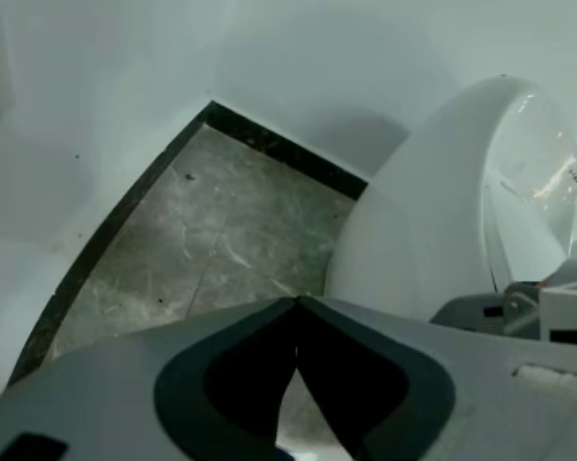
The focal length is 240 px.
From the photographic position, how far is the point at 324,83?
1.877ft

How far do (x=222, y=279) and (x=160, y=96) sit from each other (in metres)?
0.404

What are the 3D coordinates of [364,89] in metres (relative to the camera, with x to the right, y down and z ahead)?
(0.208, -0.375, 0.565)

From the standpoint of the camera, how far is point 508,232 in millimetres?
233

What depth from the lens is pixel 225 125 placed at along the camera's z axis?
2.373 feet

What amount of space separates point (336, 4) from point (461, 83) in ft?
1.307

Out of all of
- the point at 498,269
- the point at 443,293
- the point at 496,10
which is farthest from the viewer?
the point at 496,10

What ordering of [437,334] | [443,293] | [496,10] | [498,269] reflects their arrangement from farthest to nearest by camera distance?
1. [496,10]
2. [443,293]
3. [498,269]
4. [437,334]

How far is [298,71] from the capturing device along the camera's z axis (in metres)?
0.559

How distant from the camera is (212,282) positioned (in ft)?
1.705

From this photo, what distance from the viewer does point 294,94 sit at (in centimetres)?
61.2

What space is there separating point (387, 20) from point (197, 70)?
0.487m

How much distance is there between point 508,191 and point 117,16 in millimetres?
575

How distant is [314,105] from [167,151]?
0.418 metres

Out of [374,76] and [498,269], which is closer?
[498,269]

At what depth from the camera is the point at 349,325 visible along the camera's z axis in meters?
0.087

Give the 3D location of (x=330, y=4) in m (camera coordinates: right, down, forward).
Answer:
(0.096, -0.522, 0.408)

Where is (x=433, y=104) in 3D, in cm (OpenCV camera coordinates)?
(41.3, -33.8, 55.3)

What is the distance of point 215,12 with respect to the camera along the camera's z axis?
39.0 centimetres

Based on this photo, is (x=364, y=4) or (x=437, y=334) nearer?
(x=437, y=334)

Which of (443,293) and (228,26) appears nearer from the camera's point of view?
(443,293)

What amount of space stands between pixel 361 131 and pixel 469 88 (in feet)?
1.168

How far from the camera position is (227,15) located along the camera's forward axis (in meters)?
0.441
